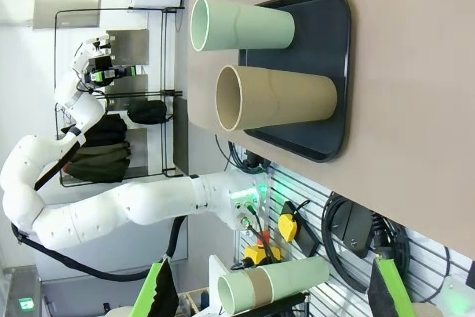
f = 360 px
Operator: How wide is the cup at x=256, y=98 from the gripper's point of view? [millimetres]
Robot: 71 millimetres
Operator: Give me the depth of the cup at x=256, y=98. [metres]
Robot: 0.43 metres
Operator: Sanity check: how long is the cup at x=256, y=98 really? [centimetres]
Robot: 17 centimetres
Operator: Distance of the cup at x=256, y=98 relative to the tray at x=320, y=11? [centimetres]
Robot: 20 centimetres
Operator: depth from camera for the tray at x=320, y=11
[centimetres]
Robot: 51 centimetres
